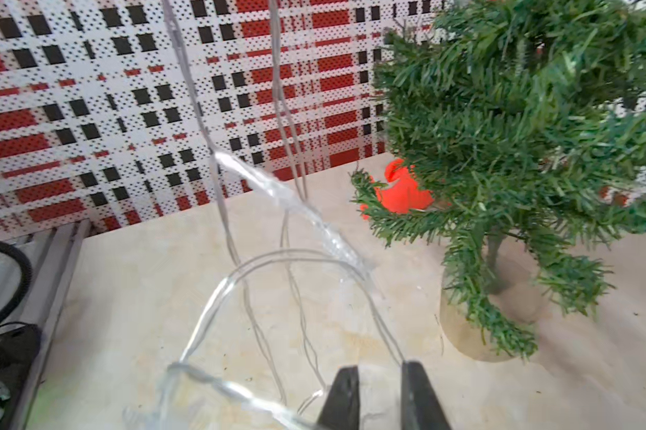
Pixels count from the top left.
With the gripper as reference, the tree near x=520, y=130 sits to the right.
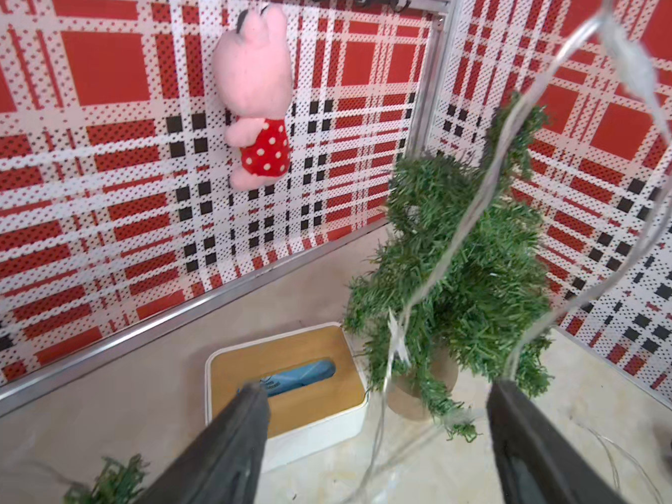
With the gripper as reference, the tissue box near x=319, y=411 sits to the left.
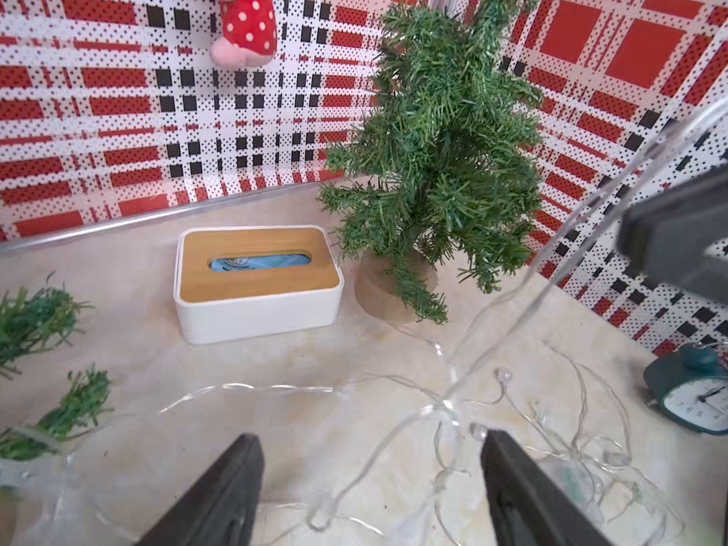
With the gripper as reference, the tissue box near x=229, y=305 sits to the left.
